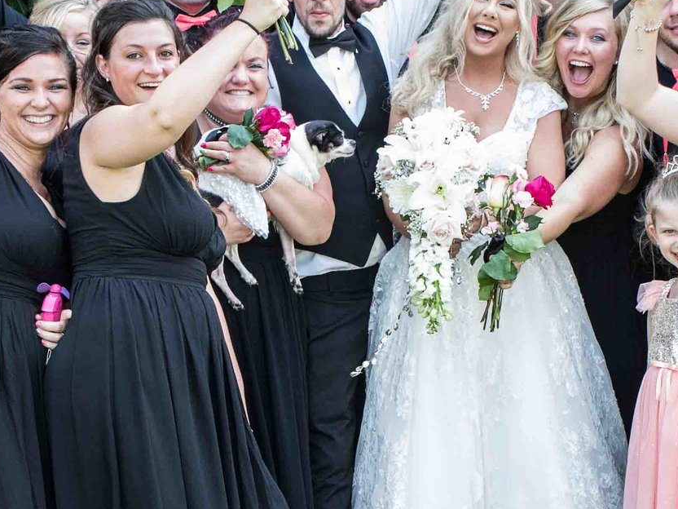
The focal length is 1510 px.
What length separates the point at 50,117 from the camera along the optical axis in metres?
4.50

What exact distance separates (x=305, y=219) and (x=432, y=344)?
0.68 metres

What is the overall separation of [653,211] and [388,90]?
45.3 inches

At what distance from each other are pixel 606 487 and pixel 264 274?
1.44 m

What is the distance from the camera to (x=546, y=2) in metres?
5.76

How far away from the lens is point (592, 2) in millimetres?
5313

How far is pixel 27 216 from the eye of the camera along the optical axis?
173 inches

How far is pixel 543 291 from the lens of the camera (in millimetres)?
5371

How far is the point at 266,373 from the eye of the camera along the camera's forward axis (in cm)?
521

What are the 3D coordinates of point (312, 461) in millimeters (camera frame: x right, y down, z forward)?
(-89, 729, 5375)

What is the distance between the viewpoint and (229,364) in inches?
180

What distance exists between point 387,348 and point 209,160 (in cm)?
112

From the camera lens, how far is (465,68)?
548 cm

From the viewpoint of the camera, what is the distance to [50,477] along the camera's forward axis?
4.41m

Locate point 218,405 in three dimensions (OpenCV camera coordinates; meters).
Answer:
(-0.35, 0.45, 4.51)

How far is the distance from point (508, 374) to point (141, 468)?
157 centimetres

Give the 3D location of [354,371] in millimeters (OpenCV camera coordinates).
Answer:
(57, 413, 5362)

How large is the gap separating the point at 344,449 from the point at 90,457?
1279 mm
